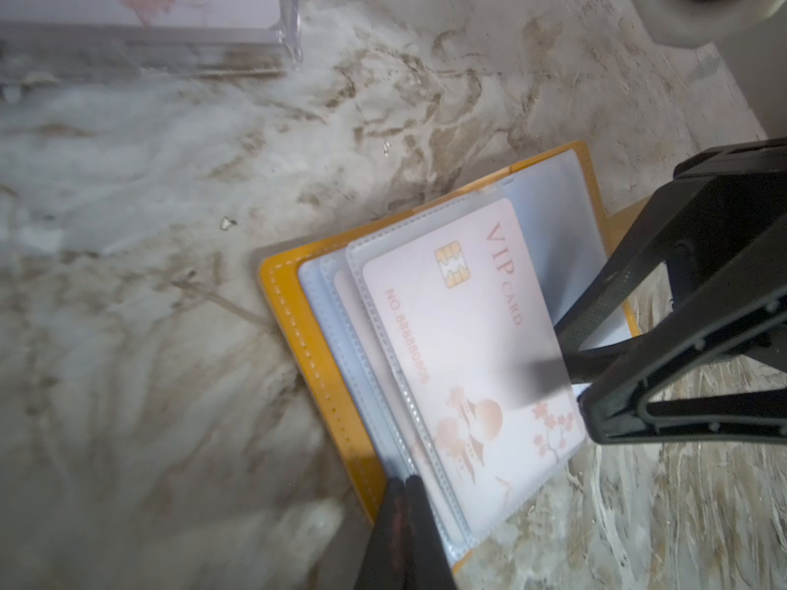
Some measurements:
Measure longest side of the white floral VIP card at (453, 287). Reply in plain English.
End to end, the white floral VIP card at (453, 287) spans about 8.5 centimetres.
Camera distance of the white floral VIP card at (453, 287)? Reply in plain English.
The white floral VIP card at (453, 287) has a depth from the camera of 9.6 centimetres.
